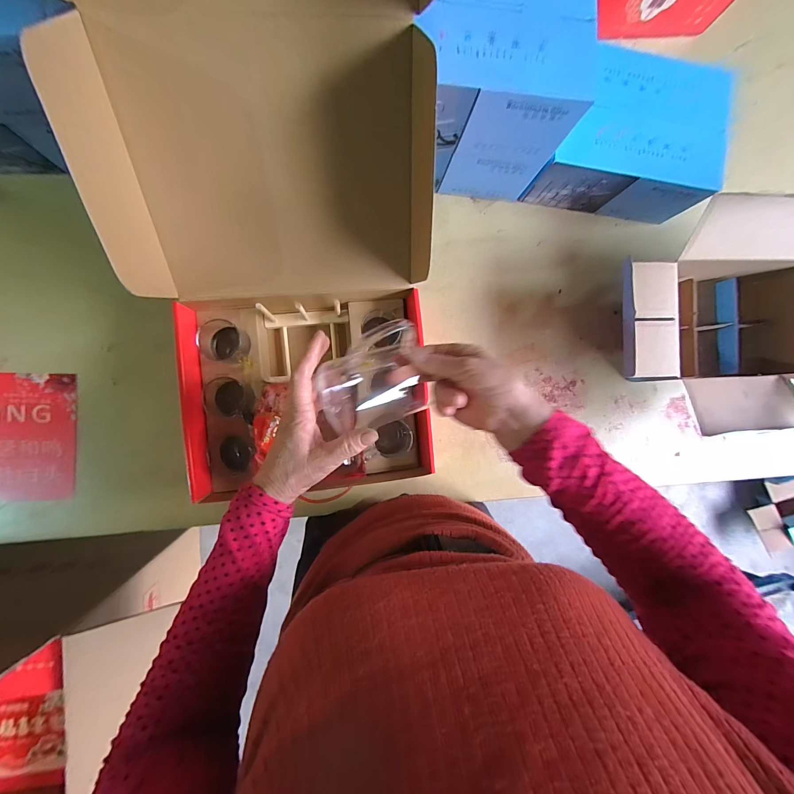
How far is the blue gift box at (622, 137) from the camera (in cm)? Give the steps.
Edge pixels: (553, 155), (721, 189)
Physical size ≈ 29.5 cm
Size in pixels = √((721 - 553)² + (189 - 155)²) = 171 px
Focal length ≈ 340 px
Distance from the camera = focal length × physical size / size in pixels = 340 × 29.5 / 171 = 58.7 cm
